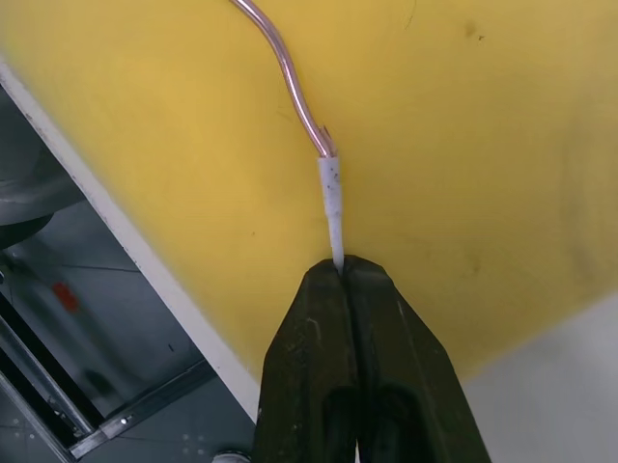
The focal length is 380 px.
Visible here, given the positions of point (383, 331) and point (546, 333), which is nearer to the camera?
point (383, 331)

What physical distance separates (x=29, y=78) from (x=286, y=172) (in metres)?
0.071

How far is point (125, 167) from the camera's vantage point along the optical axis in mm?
98

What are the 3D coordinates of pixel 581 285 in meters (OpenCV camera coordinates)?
(0.069, 0.014, 0.095)

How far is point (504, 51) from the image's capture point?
0.283 ft

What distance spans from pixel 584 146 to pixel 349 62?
0.060m

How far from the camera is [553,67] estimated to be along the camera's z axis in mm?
86

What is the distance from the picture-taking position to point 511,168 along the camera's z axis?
0.090m

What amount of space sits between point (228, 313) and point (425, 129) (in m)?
0.070

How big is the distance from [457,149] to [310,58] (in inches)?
1.63

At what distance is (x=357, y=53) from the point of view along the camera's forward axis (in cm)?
8.8

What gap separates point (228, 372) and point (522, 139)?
10.0cm

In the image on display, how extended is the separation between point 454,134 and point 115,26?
87mm

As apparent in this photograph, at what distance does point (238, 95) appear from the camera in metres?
0.092

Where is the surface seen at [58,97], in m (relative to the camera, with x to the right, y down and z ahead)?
(-0.065, -0.035, 0.097)

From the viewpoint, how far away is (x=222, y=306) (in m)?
0.102

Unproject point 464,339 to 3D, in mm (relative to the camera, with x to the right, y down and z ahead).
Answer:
(41, 28, 98)

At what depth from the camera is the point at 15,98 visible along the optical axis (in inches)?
3.92

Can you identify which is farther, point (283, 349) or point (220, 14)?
point (220, 14)

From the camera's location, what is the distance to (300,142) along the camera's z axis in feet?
0.303

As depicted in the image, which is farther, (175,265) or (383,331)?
(175,265)
